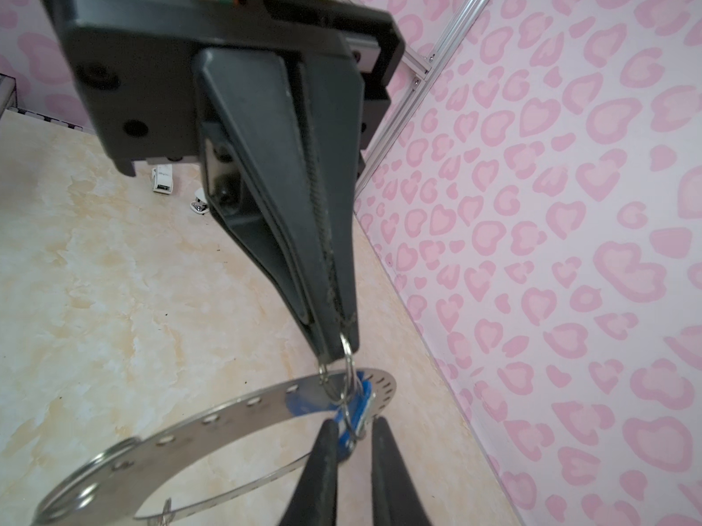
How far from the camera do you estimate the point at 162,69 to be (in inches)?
2.95

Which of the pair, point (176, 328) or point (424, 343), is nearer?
point (176, 328)

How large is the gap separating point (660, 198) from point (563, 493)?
465mm

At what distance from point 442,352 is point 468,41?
69.4cm

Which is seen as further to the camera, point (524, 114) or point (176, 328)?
point (524, 114)

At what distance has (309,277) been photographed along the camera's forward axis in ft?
0.264

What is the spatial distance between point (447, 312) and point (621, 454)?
0.344 m

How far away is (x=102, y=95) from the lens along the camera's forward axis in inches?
2.95

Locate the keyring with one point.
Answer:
(252, 402)

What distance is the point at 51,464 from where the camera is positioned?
10.16 inches

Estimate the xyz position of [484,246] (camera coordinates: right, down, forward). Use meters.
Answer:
(0.285, -0.033, 0.632)

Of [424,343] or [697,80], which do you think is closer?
[697,80]

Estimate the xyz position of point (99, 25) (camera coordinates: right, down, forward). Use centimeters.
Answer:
(-5.2, -4.7, 6.3)

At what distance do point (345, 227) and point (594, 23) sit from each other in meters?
0.735

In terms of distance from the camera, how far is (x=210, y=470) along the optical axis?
1.034 feet

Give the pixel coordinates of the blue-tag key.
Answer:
(358, 414)

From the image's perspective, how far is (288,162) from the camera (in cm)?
7.9

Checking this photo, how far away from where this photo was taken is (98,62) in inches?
2.71

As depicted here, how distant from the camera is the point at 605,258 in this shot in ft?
1.582
